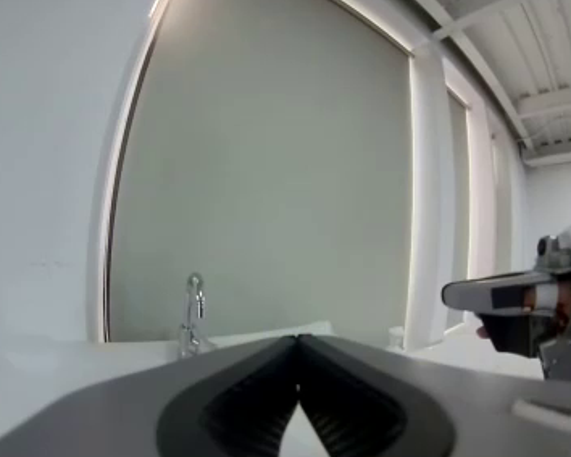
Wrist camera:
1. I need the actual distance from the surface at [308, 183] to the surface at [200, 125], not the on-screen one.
486 millimeters
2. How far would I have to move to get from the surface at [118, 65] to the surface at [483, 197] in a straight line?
2738 millimeters
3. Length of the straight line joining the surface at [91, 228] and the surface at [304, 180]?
768 millimeters
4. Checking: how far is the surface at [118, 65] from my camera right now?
510 millimeters
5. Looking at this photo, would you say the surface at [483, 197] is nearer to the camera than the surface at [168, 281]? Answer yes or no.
no
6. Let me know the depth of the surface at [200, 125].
788 millimeters
